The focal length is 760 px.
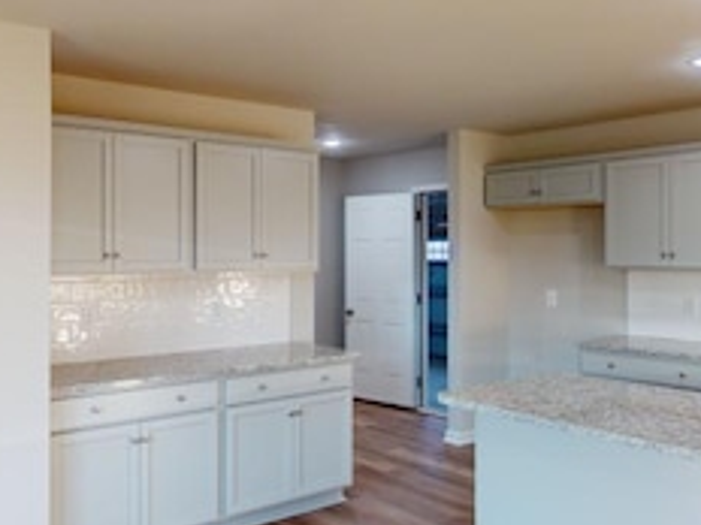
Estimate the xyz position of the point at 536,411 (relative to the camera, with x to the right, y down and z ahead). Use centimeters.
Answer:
(67, 55, 289)

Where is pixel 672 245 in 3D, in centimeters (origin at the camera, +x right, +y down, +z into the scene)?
(194, -11, 481)

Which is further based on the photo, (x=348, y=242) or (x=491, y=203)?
(x=348, y=242)

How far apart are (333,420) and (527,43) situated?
2259 mm

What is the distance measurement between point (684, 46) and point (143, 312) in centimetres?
303

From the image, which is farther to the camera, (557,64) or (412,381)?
(412,381)

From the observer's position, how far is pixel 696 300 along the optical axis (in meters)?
5.06

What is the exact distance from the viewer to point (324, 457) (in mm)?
4297

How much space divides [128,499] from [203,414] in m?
0.53

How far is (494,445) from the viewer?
3270mm

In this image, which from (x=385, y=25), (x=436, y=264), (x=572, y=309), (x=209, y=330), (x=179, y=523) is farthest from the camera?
(x=436, y=264)

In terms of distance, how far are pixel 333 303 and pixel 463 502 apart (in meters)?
3.42

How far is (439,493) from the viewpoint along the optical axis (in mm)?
4707

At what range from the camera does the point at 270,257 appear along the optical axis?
439 centimetres

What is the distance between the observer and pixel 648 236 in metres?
4.93

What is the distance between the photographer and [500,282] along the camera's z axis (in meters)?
5.96

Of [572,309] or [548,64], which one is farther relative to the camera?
[572,309]

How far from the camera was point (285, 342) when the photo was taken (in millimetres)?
4840

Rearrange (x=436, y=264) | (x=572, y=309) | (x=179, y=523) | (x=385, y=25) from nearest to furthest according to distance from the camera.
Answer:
(x=385, y=25) < (x=179, y=523) < (x=572, y=309) < (x=436, y=264)

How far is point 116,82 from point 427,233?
3.59 metres

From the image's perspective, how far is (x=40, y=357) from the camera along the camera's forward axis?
10.1 ft

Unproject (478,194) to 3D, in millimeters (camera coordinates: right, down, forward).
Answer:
(941, -516, 5802)

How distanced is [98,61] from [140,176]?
1.96 feet
